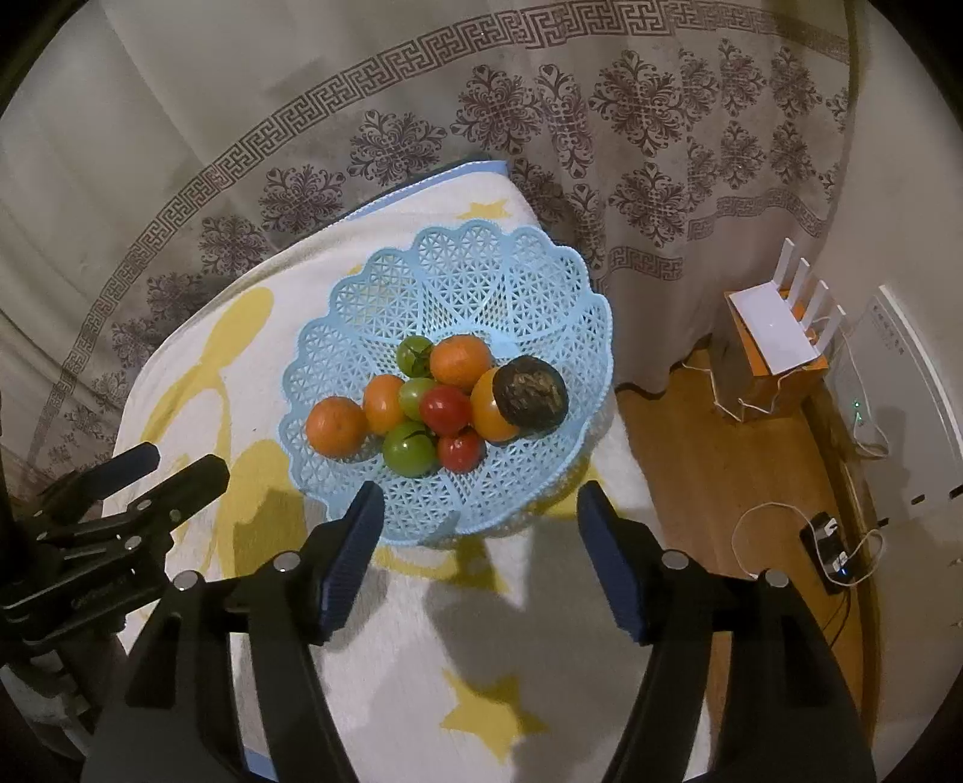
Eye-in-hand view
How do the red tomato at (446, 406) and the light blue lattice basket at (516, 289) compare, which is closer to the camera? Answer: The red tomato is nearer the lens.
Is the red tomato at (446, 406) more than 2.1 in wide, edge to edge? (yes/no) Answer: No.
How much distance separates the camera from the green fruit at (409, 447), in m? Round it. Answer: That's 0.21 m.
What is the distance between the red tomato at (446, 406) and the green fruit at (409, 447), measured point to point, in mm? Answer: I'd say 36 mm.
